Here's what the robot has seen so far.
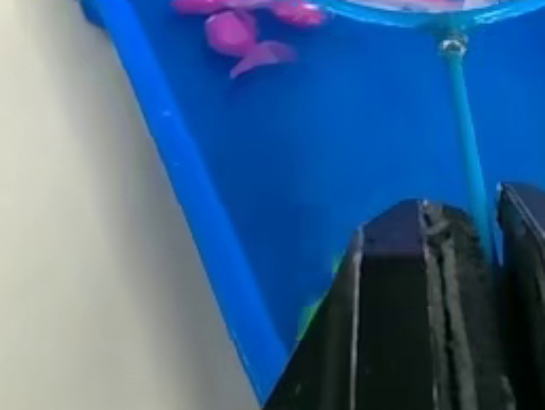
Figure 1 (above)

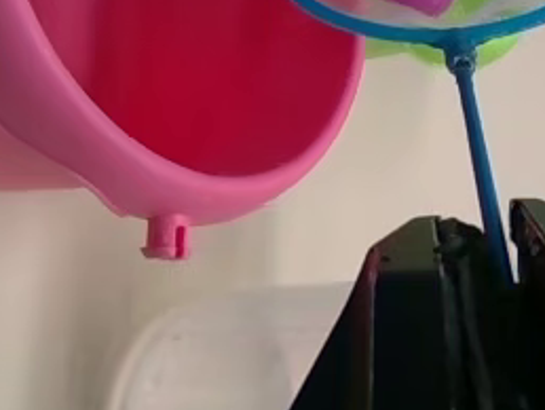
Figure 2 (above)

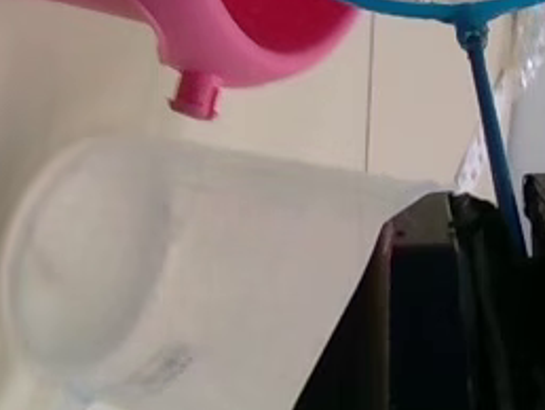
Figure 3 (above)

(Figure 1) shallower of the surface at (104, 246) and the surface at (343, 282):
the surface at (343, 282)
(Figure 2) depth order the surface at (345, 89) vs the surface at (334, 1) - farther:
the surface at (345, 89)
